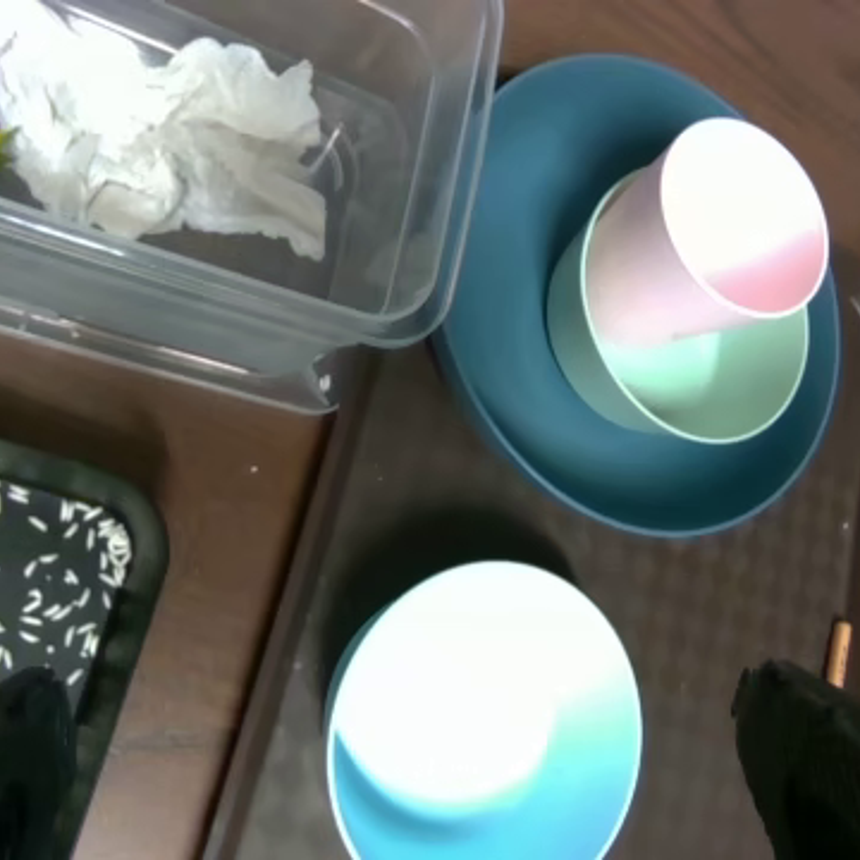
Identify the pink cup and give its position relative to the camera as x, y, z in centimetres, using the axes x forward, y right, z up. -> (31.1, 12.5, 7.3)
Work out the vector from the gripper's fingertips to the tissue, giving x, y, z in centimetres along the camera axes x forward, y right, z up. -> (17.1, -8.2, 13.2)
